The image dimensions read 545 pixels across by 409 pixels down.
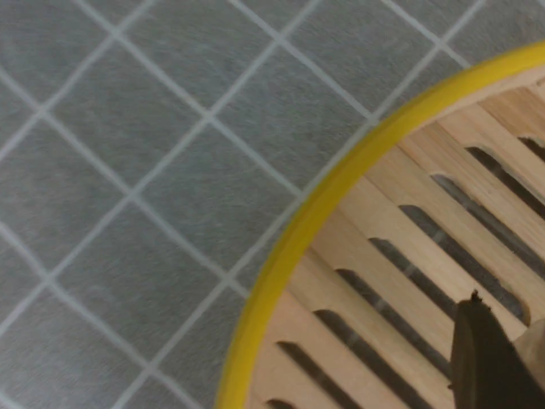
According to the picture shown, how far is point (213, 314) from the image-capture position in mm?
198

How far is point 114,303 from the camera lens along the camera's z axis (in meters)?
0.203

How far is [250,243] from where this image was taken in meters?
0.201

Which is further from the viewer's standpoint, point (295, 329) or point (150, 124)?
point (150, 124)

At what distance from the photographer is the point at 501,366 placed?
0.084 meters

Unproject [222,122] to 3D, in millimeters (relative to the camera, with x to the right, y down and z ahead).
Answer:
(-20, -33, 209)

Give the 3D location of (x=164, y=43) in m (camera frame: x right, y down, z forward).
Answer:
(-0.043, -0.066, 0.217)

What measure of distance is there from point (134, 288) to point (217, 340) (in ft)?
0.123

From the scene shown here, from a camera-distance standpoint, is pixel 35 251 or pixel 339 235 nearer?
pixel 339 235

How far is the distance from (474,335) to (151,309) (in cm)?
13.9

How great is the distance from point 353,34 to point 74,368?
0.169 metres

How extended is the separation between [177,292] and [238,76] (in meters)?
0.089

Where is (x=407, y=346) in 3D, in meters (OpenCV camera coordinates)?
(0.042, 0.044, 0.157)

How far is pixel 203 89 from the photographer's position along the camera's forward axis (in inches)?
8.34

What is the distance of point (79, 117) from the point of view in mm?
216

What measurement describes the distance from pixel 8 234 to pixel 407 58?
17.2cm

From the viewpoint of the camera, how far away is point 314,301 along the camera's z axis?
16.2 centimetres

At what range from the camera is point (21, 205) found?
213mm

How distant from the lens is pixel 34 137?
216 millimetres

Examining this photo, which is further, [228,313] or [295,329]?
[228,313]
